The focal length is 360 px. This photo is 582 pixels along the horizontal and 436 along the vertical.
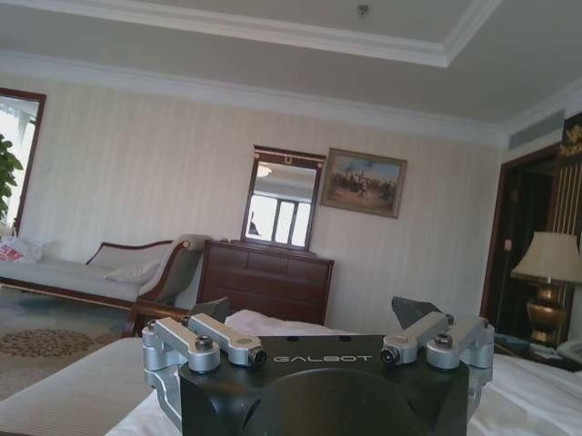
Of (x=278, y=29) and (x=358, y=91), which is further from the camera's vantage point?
(x=358, y=91)

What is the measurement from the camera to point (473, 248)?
3.625m

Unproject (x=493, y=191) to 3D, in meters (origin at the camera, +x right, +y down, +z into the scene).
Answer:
(2.062, -0.313, 3.650)

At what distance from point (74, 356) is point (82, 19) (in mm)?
2610

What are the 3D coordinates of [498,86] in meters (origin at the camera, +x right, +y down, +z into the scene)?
(1.696, -1.109, 2.917)

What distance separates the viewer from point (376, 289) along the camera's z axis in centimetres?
364.2

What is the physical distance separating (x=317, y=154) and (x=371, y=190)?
66.1cm

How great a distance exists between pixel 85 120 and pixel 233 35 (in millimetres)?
2059

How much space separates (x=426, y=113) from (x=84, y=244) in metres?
3.814

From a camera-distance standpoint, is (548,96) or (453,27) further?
(548,96)

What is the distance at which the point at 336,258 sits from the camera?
3.672m

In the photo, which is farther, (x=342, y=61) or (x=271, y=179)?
(x=271, y=179)

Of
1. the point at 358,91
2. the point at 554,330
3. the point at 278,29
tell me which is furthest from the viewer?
the point at 358,91

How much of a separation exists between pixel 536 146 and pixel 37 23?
4460mm

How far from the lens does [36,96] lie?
380.4cm

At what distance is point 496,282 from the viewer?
11.351ft

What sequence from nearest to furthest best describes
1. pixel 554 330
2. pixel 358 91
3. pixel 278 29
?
pixel 554 330
pixel 278 29
pixel 358 91

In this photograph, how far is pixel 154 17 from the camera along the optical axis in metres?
2.779

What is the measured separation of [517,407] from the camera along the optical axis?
3.653 feet

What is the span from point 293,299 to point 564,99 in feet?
8.997

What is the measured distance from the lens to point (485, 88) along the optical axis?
2985 millimetres

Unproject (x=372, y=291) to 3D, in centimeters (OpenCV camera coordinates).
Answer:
(81.6, 70.7, 364.2)

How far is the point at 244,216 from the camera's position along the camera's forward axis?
3681mm
